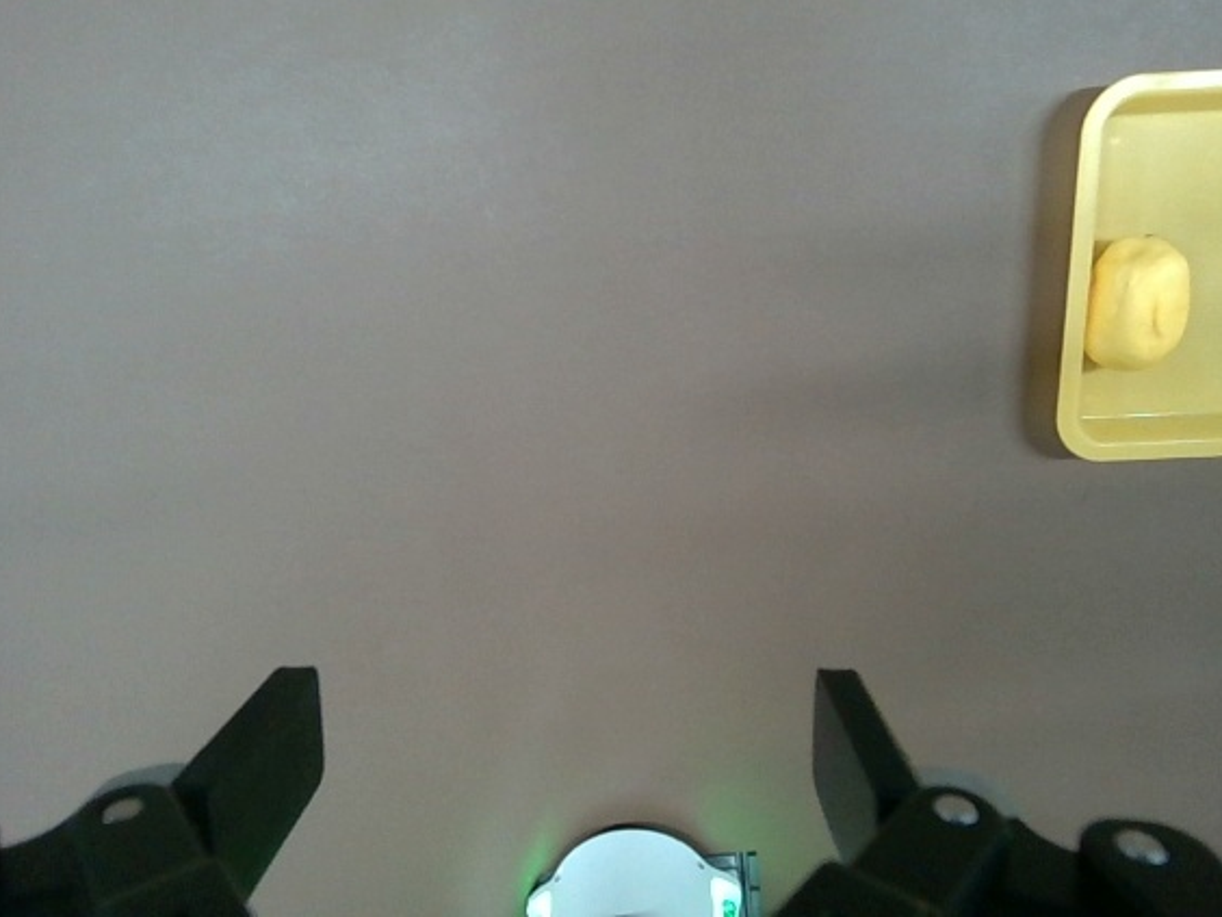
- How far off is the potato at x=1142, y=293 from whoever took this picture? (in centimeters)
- It's about 55.2 centimeters away.
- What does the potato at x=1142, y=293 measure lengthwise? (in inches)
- I make the potato at x=1142, y=293 about 3.5 inches.
